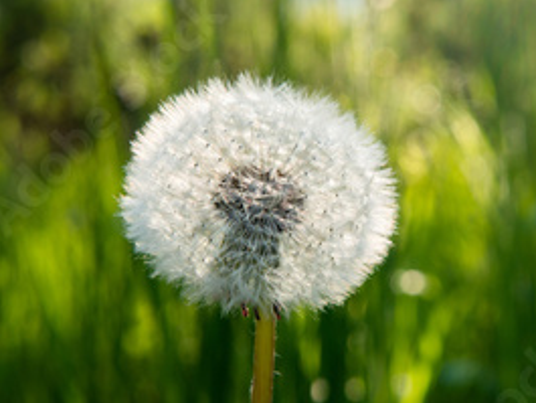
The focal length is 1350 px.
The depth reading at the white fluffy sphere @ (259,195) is 25.7 cm.
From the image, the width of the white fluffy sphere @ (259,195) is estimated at 5.2 cm.
